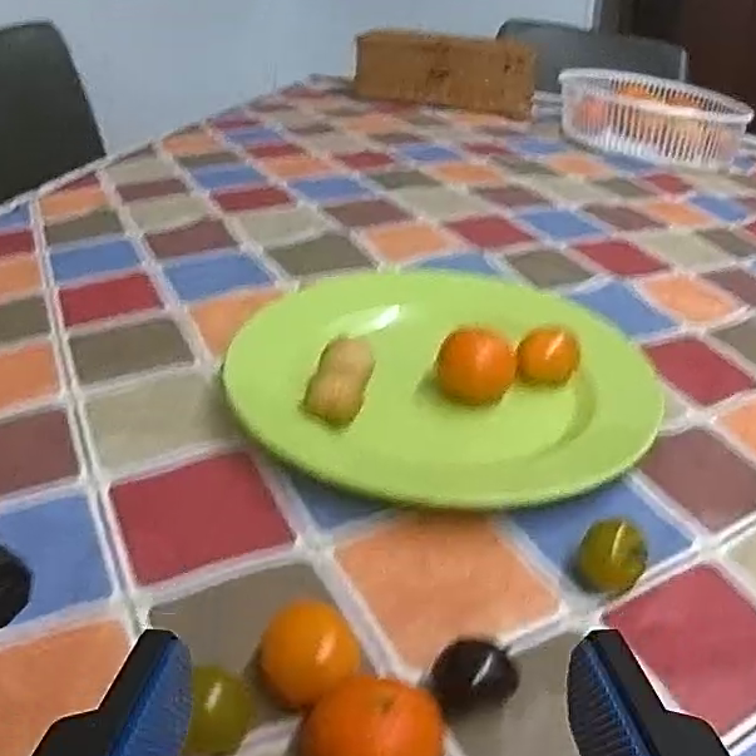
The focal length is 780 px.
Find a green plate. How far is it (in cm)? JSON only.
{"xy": [571, 450], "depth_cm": 34.0}
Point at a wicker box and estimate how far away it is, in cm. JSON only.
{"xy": [445, 70], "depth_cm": 98.3}
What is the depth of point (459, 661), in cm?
23.5
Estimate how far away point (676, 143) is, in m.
0.858
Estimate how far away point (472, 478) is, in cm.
31.7
